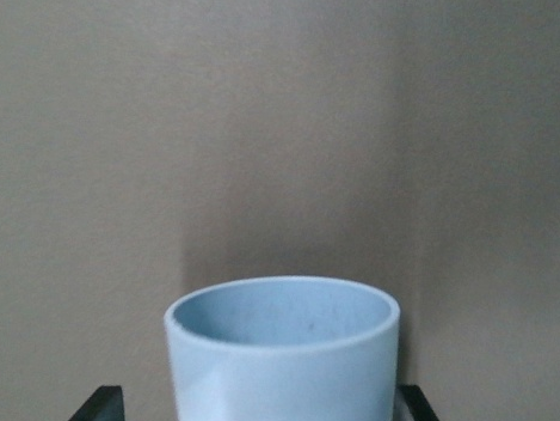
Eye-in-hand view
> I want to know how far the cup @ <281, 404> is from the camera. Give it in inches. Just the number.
4.8
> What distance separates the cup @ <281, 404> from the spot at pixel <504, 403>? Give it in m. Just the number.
0.112
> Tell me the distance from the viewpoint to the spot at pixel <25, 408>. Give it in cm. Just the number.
19.8
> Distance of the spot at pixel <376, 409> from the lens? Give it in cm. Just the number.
13.5
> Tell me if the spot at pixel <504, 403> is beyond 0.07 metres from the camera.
Yes
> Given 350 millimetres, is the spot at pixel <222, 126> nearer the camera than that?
Yes
